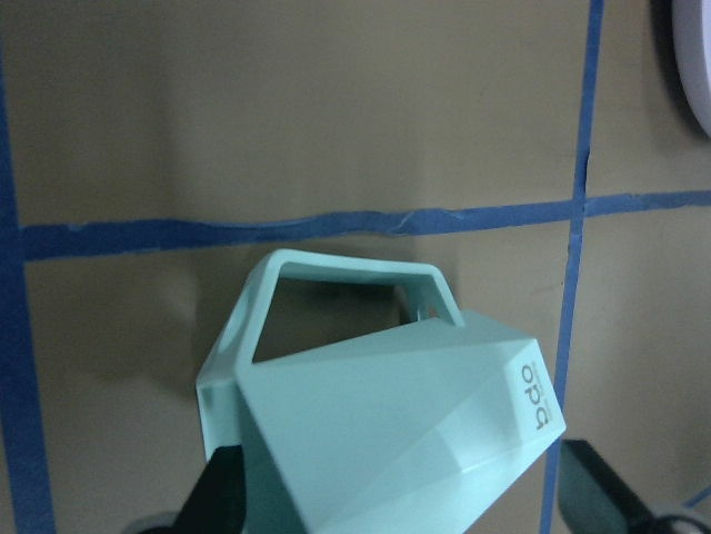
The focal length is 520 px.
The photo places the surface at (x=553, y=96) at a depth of 23.6 centimeters.
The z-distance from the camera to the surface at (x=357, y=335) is 20.4 centimeters.
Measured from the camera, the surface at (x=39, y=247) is 14.2 centimeters away.
